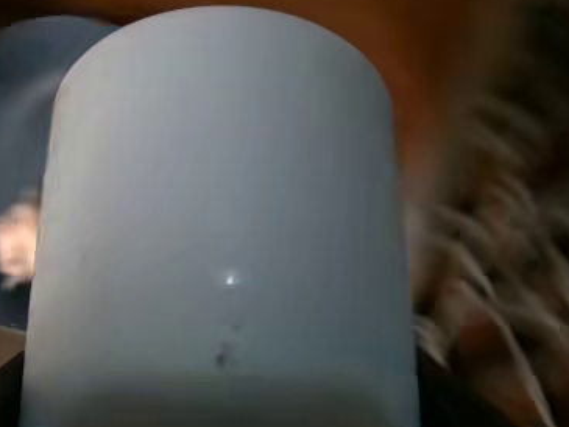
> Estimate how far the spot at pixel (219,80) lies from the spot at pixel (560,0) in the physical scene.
298 millimetres
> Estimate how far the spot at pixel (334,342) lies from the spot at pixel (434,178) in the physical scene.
255 millimetres
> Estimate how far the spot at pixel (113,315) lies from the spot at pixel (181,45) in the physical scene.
44 millimetres
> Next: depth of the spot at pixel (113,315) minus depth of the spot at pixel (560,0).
-240 millimetres
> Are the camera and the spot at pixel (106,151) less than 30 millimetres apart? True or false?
false
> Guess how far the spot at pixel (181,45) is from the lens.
80 millimetres
